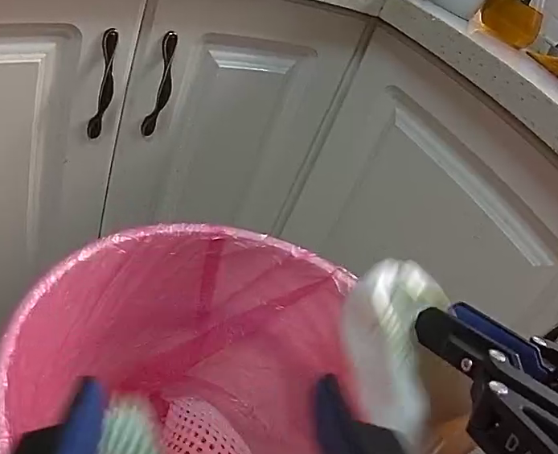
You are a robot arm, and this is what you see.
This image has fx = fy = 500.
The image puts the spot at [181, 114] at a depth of 57.3 cm.
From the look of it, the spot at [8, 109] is 44.3 cm from the camera.
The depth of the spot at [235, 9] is 50.5 cm.
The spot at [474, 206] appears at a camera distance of 52.9 cm.
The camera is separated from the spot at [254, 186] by 73.1 cm.
